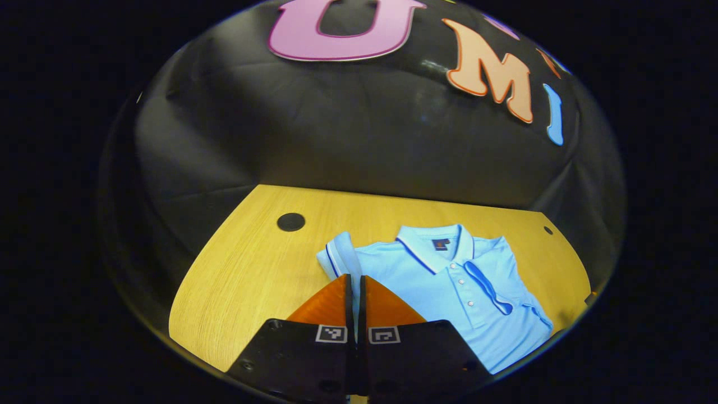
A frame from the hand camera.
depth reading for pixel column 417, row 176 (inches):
15.4
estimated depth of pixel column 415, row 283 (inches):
9.0
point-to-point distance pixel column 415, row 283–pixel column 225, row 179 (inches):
18.7
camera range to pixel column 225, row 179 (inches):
13.8
